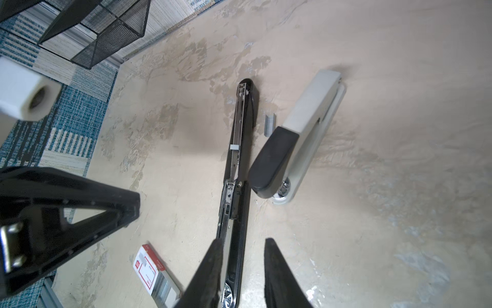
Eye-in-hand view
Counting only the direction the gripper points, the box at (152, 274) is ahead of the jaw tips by 10.7 centimeters.
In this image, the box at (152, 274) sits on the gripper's left.
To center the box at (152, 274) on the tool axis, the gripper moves 14.5 centimeters left and 20.5 centimeters down.
